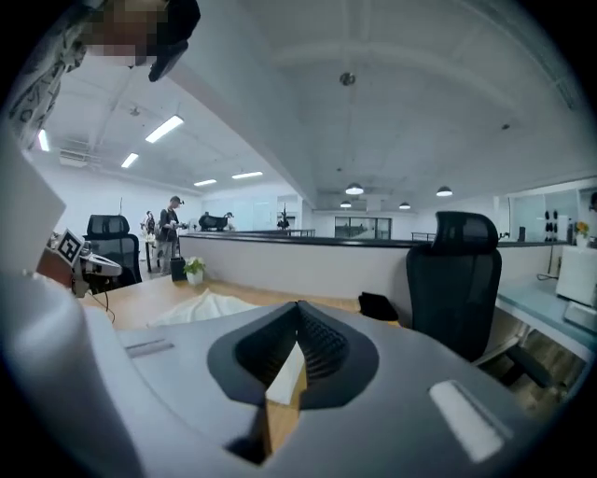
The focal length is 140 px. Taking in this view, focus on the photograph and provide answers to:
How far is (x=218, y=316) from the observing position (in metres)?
0.401

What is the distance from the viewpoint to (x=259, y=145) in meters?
1.704

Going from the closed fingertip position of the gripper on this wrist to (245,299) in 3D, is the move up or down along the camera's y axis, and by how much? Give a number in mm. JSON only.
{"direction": "down", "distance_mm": 234}

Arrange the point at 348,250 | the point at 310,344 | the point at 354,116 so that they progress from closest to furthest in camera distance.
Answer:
1. the point at 310,344
2. the point at 348,250
3. the point at 354,116

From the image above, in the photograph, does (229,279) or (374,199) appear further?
(374,199)

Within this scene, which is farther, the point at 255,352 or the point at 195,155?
the point at 195,155

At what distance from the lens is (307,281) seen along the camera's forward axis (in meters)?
0.628

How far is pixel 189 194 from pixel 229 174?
2073mm

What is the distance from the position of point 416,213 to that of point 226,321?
26.375ft

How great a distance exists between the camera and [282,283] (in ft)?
2.151

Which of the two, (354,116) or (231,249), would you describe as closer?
(231,249)

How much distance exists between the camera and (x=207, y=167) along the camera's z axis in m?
4.746

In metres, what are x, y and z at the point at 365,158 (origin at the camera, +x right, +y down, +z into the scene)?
(2.124, -2.408, 3.966)

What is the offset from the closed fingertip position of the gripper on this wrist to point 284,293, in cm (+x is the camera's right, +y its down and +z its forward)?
(-5.9, 23.3, 53.3)

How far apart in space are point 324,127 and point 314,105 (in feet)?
2.291

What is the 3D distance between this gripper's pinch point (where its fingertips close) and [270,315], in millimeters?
25

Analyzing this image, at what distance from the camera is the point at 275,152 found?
6.608 feet

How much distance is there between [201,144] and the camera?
129.27 inches

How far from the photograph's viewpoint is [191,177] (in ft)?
17.038

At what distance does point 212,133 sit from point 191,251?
3.874m

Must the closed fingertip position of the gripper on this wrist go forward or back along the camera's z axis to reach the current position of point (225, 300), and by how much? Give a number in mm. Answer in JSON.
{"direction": "forward", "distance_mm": 411}

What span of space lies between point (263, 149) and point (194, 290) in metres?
1.949

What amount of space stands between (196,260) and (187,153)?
16.950ft

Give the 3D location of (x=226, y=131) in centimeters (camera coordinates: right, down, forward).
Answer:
(-189.9, -268.0, 298.1)

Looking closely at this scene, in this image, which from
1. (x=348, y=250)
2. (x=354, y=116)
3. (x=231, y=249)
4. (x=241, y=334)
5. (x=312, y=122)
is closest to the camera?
(x=241, y=334)

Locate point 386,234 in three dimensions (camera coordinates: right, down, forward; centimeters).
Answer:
(415.5, 6.1, 605.4)

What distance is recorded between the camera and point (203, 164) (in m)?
4.494
